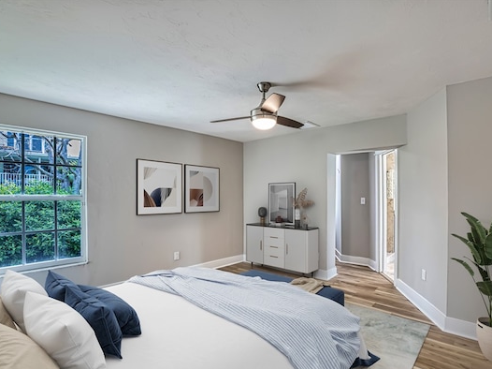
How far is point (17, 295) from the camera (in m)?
1.370
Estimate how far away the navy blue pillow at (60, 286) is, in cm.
163.6
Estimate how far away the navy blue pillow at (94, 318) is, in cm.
133.3
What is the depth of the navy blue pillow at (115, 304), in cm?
151.3
